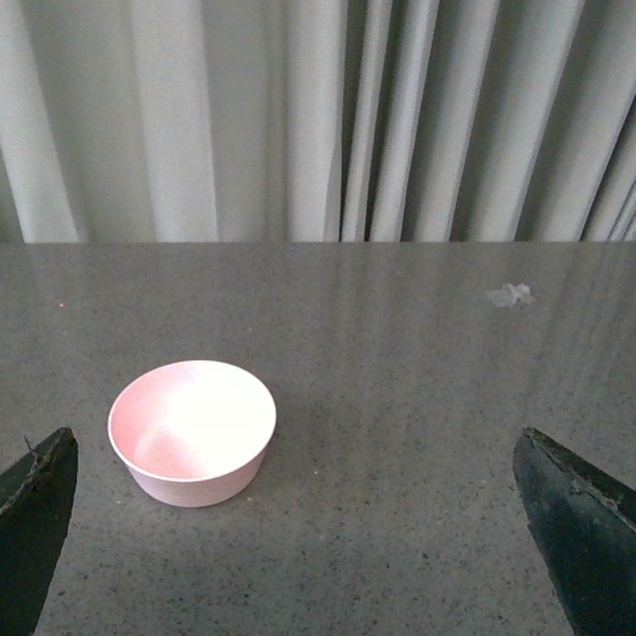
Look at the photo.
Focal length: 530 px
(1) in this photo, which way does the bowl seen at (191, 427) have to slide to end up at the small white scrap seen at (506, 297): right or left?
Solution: right
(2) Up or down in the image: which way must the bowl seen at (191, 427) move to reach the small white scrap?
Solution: up
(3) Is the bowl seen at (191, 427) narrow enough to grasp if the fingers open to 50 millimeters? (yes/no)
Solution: No.
